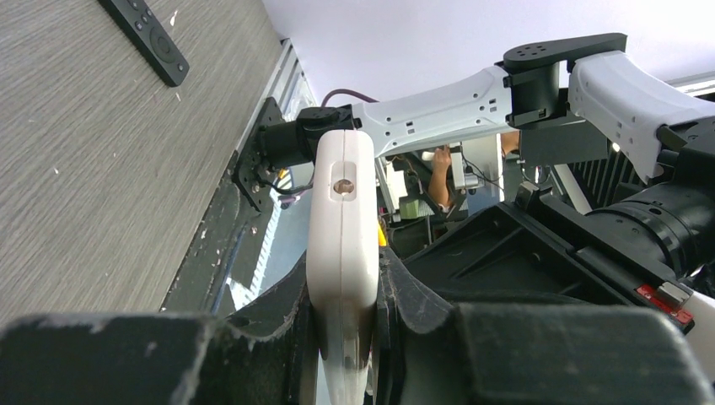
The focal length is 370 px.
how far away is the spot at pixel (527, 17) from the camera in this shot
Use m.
0.666 meters

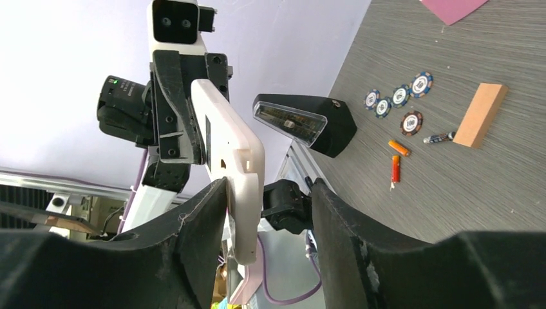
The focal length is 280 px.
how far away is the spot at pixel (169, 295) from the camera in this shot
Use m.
0.066 meters

